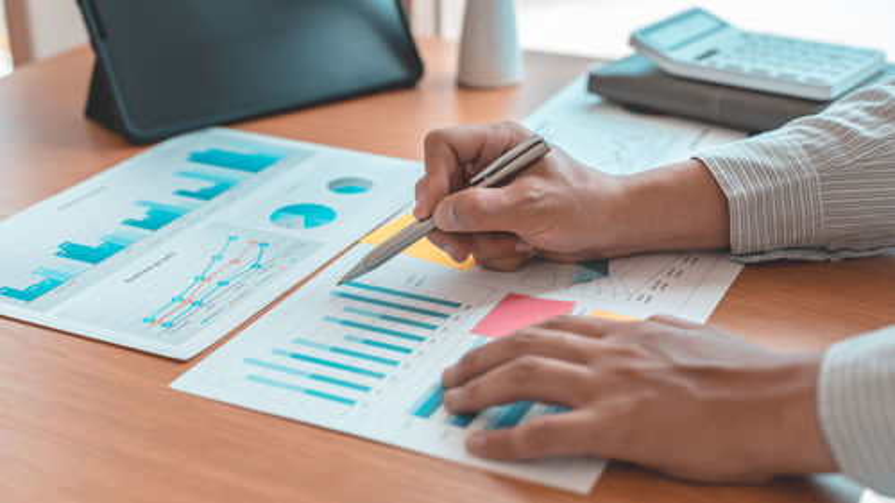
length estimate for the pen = 5.1 inches
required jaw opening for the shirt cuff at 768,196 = 2.7 inches
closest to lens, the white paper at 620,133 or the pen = the pen
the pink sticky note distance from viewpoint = 29.5 inches
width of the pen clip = 0.2 inches
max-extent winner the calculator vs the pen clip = the calculator
